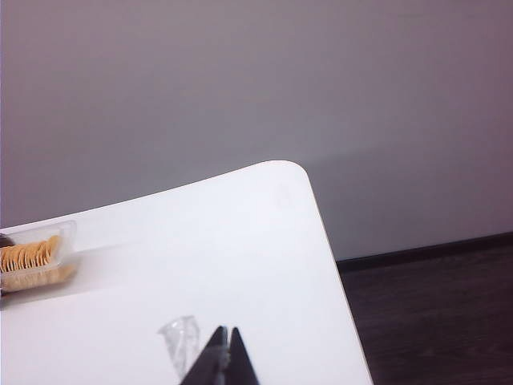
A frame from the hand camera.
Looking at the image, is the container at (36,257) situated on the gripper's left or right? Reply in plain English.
Compared with the jaws, the container at (36,257) is off to the left.
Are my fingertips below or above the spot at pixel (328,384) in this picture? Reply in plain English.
The fingertips appear above the spot at pixel (328,384) in the picture.
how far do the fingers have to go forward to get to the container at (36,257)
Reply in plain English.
The forward distance from the fingertips along the gripper's pointing direction to the container at (36,257) is 0.211 m.
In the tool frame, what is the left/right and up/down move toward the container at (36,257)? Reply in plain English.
Aligning the claw with the container at (36,257) in the gripper frame takes 0.220 m to the left and 0.166 m down.
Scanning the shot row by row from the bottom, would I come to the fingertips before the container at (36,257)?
Yes.
